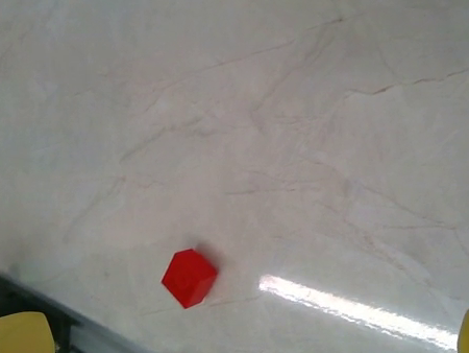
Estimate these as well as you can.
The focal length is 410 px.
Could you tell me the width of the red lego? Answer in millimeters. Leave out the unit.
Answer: 37
